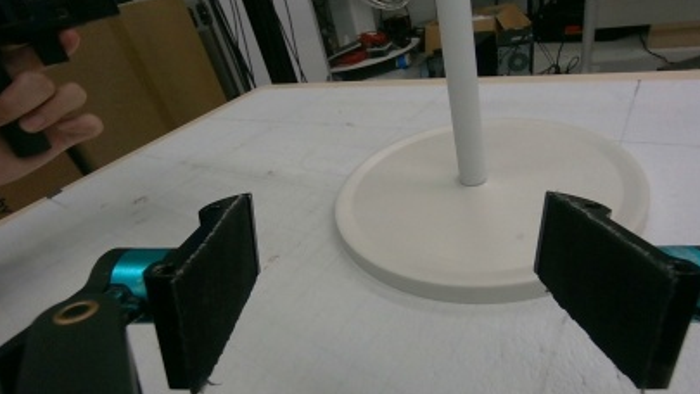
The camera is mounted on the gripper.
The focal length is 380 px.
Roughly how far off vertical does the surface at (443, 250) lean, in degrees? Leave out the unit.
89
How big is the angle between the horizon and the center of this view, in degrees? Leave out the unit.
31
